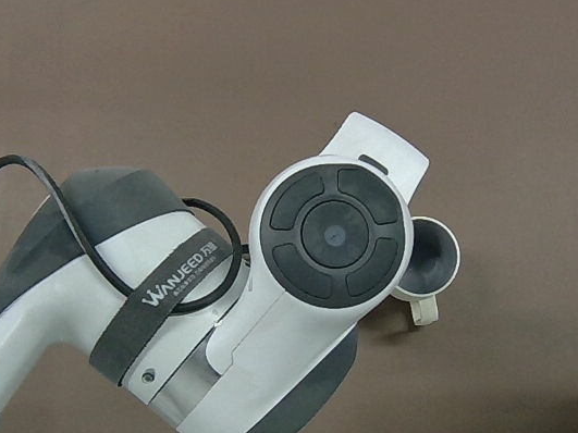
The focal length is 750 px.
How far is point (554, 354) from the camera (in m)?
0.847
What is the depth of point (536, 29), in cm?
88.8
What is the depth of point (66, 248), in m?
0.366
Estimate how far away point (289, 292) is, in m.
0.343
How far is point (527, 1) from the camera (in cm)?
89.0
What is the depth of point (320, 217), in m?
0.344
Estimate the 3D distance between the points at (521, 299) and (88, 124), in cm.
54.6
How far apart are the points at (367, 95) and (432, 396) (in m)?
0.361
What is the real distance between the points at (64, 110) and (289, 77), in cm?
26.8
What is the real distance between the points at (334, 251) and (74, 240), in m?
0.130
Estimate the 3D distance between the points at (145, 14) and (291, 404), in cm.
66.4
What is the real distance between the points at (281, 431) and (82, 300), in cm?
12.2
